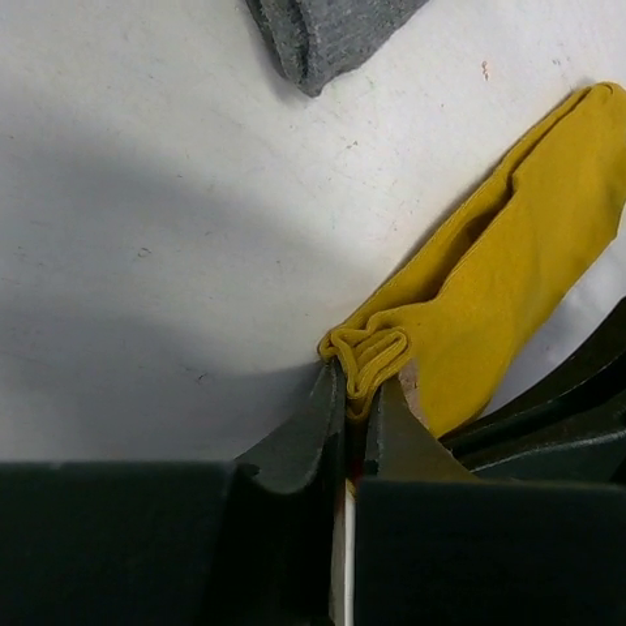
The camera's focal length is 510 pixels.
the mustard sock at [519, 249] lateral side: right
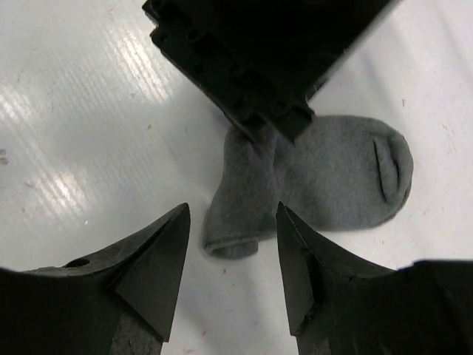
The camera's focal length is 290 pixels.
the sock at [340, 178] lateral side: right
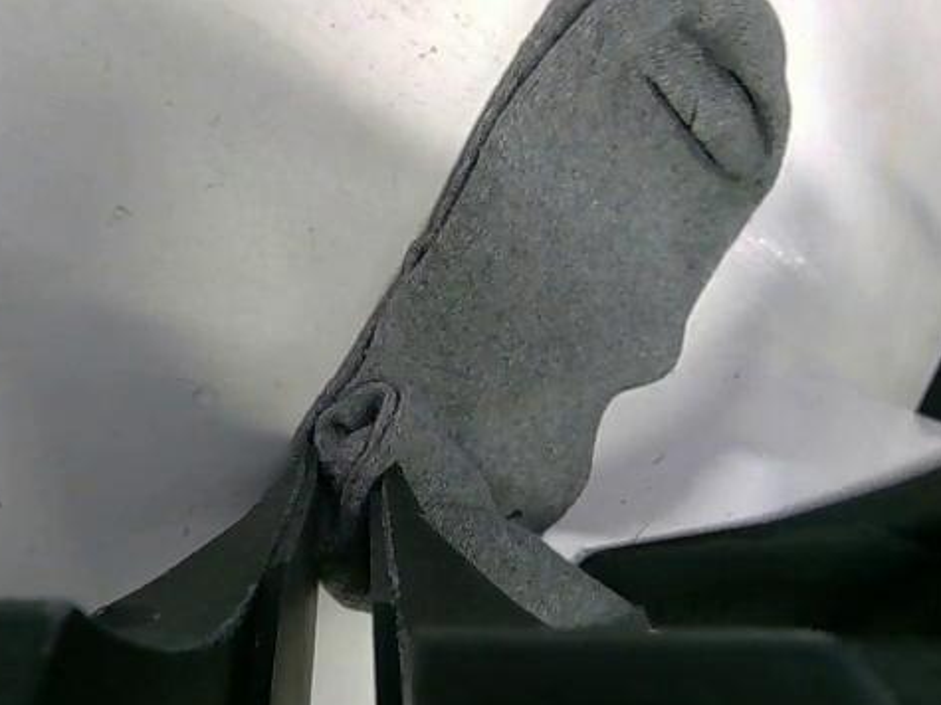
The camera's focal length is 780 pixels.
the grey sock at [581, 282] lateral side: right
